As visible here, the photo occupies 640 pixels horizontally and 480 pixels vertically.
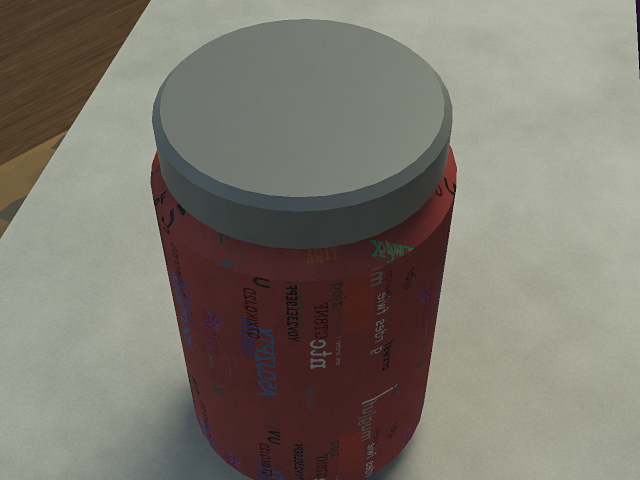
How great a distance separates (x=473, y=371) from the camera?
28.9 centimetres

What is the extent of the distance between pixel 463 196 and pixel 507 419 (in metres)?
0.100

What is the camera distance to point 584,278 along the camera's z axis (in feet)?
1.035

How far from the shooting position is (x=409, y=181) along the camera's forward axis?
0.180 m

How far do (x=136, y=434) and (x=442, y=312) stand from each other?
0.360 ft

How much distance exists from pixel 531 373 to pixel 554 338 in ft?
0.057

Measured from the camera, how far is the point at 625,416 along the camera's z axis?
27.7 centimetres

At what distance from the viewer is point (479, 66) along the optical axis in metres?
0.402

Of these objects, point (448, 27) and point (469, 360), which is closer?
point (469, 360)

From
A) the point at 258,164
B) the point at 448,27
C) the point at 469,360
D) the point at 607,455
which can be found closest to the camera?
the point at 258,164

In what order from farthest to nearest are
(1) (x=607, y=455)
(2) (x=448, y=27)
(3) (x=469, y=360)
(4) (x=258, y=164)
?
(2) (x=448, y=27) → (3) (x=469, y=360) → (1) (x=607, y=455) → (4) (x=258, y=164)

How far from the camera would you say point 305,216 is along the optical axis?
0.576ft

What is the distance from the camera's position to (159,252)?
325mm

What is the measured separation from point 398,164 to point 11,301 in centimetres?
18.2

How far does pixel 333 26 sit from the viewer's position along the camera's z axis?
0.215 m

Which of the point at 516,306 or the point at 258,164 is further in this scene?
the point at 516,306

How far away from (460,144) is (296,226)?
20.1 cm

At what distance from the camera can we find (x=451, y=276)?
0.316 meters

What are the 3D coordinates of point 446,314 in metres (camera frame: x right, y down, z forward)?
(0.044, 0.026, 0.305)

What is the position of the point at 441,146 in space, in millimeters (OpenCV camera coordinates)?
(26, -20, 187)

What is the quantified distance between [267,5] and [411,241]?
10.84 inches

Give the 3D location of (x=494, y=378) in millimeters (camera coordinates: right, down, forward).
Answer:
(57, 45, 287)
